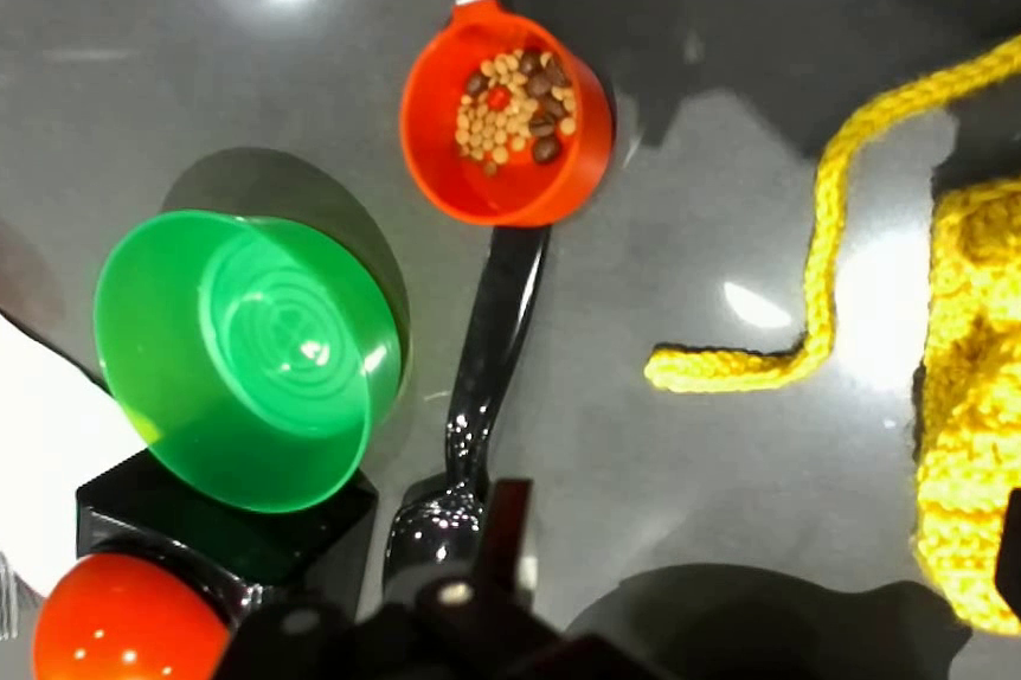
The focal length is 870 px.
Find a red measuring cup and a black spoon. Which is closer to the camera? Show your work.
Red measuring cup: pixel (503, 128), depth ~ 29.8 cm
Black spoon: pixel (486, 342), depth ~ 33.3 cm
Compare the depths: 29.8 < 33.3
Closer to the camera: red measuring cup
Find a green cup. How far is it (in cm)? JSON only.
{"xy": [257, 353], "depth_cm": 37.3}
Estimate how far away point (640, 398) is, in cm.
33.4
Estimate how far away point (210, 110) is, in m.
0.339
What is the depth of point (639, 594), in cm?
37.1
